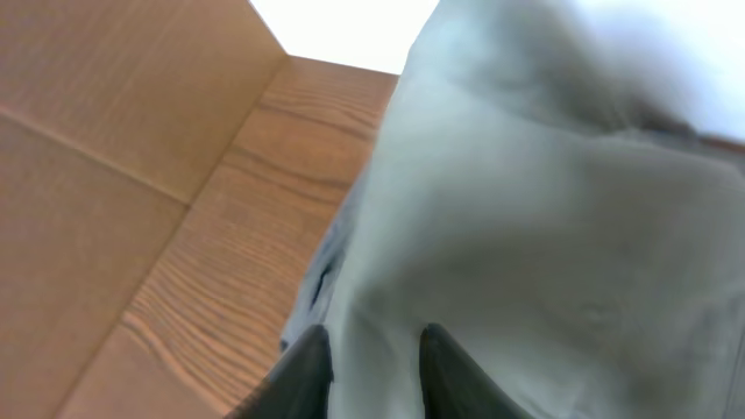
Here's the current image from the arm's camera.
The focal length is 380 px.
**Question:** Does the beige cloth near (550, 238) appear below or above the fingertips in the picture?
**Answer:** Above.

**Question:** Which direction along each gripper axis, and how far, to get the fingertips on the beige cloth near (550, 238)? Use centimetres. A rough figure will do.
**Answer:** Right 12 centimetres, then down 6 centimetres, then forward 15 centimetres.

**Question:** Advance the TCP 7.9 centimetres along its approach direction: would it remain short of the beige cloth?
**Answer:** Yes.

